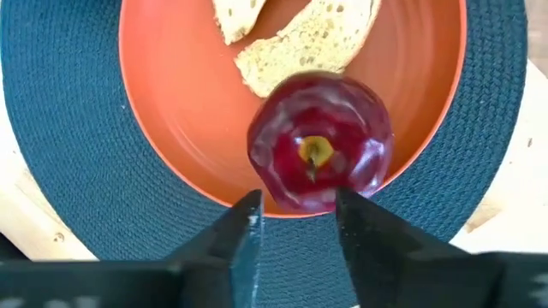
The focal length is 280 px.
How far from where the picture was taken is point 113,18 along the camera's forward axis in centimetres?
20.5

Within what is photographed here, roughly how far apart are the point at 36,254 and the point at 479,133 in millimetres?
413

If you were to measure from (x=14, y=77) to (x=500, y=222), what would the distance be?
395mm

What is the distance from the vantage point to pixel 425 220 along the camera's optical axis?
0.195 m

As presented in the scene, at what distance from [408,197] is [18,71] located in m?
0.328

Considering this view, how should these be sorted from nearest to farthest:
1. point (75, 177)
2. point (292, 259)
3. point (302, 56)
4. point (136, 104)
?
point (302, 56) < point (136, 104) < point (292, 259) < point (75, 177)

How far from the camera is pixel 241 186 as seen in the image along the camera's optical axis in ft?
0.631

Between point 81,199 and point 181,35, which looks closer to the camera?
point 181,35

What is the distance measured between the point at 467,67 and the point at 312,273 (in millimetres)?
182

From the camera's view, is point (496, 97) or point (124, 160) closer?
point (496, 97)

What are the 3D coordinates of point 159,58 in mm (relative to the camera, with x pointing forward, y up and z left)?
(188, 64, 77)

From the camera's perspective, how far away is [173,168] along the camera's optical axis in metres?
0.188

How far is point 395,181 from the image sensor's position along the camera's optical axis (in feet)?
0.633

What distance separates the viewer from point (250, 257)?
0.238 ft

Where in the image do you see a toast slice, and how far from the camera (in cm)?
(309, 34), 15.9 cm

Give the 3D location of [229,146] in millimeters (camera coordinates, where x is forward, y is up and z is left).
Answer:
(200, 5, 31)

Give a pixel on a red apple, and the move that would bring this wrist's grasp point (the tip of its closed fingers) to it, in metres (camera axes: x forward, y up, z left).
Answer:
(319, 153), offset (0.004, 0.018, -0.008)

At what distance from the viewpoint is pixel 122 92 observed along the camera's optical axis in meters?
0.219

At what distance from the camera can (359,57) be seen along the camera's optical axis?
17.0 centimetres
